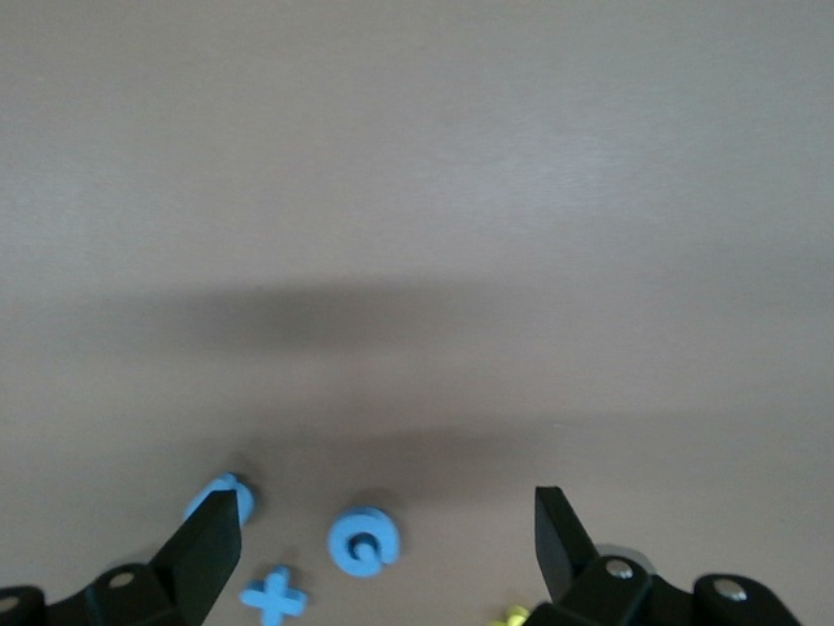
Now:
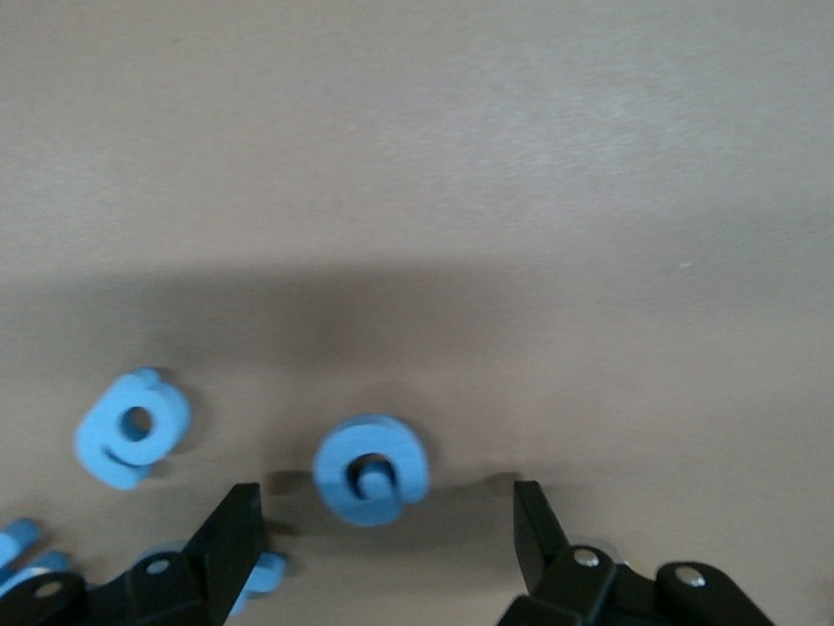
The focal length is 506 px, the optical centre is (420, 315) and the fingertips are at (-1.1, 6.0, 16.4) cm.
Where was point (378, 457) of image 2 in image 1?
[367, 535]
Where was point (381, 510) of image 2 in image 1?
[369, 567]
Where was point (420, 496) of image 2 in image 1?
[393, 559]
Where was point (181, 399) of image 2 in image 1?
[248, 492]
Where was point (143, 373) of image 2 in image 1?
[227, 477]
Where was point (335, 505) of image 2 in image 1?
[340, 562]
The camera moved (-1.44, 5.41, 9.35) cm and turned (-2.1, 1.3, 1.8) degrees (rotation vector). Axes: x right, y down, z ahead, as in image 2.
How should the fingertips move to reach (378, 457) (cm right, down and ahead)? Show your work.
In image 1: (367, 535)
Lens distortion: small
Without the rotation = (367, 535) rotated by (2.1, -1.3, -1.8) degrees = (363, 515)
Shift in y = 515 - 457 = 58 px
Pixels from centre = 515 - 315 = 200 px
Depth = (focal length * move down - pixels from centre * move ahead) / shift = (506 * 5.41 - 200 * 9.35) / 58 = (2737.46 - 1870) / 58 = 867.46 / 58 = 15.0 cm
Right of the camera = (x - centre x) * depth / focal length = (378 - 420) * 15.0 / 506 = -1.2 cm
Down from the camera = (y - centre y) * depth / focal length = (457 - 315) * 15.0 / 506 = 4.2 cm
Offset = (right, down, depth) - fingertips = (-1.2, 4.2, 15.0) - (-1.1, 6.0, 16.4) = (-0.1, -1.8, -1.4) cm
Between the fingers? no
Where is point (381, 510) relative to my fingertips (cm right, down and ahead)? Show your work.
In image 1: (369, 567)
Lens distortion: small, but the shift is too small to rely on once the turn is undone
Estimated depth ~ 14.5 cm
Right of the camera = (x - centre x) * depth / focal length = (381 - 420) * 14.5 / 506 = -1.1 cm
Down from the camera = (y - centre y) * depth / focal length = (510 - 315) * 14.5 / 506 = 5.6 cm
Offset = (right, down, depth) - fingertips = (-1.1, 5.6, 14.5) - (-1.1, 6.0, 16.4) = (0.0, -0.4, -1.9) cm
Between the fingers? yes
